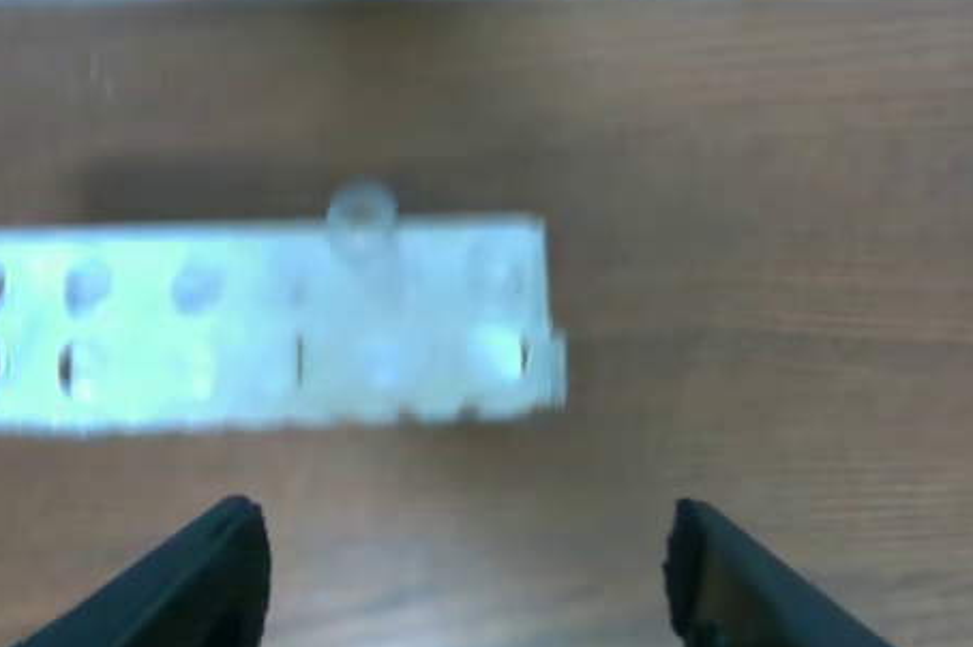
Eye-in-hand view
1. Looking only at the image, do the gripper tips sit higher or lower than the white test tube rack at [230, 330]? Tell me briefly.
In the image, the gripper tips appear lower than the white test tube rack at [230, 330].
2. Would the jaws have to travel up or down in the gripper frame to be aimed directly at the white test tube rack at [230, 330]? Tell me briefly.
Shift down.
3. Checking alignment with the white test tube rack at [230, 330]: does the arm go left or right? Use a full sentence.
To line up with the white test tube rack at [230, 330], the gripper must shift left.
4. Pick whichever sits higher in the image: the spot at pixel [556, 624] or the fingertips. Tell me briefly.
In the image, the fingertips appear higher than the spot at pixel [556, 624].
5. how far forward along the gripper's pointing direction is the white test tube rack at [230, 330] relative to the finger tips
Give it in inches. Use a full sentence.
Only counting the approach direction, the white test tube rack at [230, 330] is forward of the fingertip plane by 4.3 in.
